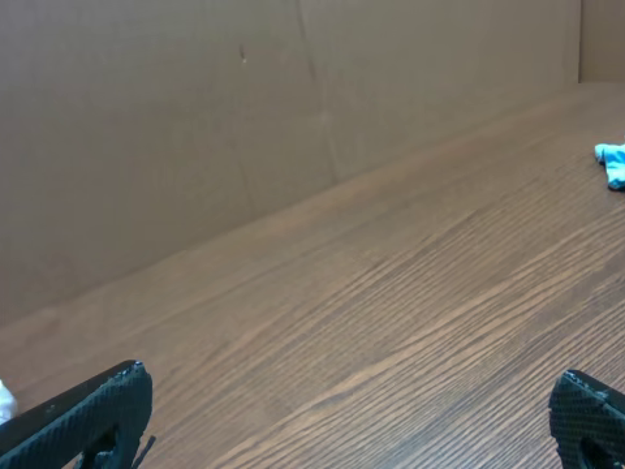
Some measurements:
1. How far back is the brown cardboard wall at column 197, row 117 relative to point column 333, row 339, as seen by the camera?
around 196 mm
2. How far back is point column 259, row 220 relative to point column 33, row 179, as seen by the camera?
around 139 mm
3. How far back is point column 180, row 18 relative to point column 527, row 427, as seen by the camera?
around 272 mm
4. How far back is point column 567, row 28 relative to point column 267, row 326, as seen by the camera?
around 426 mm
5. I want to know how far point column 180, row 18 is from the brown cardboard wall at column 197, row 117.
around 116 mm
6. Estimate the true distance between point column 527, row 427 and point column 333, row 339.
around 171 mm
